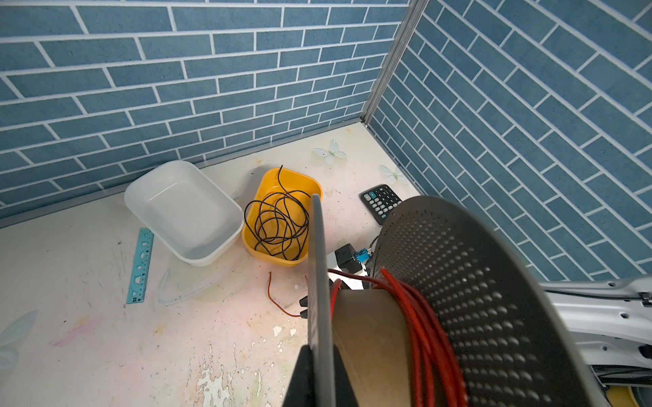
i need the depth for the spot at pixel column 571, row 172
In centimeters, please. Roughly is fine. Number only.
53
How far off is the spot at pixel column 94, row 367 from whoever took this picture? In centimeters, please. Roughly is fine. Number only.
41
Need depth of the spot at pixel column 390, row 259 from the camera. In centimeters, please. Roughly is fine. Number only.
17
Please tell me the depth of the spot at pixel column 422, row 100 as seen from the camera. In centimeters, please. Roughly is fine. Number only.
75
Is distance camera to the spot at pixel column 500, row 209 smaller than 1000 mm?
Yep
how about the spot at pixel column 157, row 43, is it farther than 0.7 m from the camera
Nope
